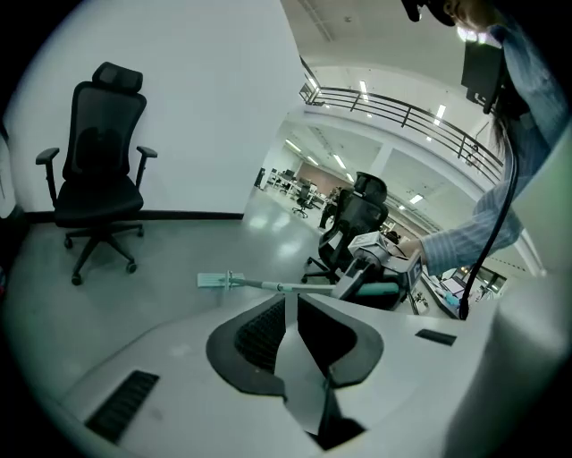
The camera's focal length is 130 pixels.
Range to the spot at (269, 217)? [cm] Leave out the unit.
260.4

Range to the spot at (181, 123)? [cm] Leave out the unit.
73.8

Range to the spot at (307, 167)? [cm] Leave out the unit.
557.0

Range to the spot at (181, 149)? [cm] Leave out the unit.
86.8

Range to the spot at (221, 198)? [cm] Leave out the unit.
145.4

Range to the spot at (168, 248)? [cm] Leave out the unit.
86.2

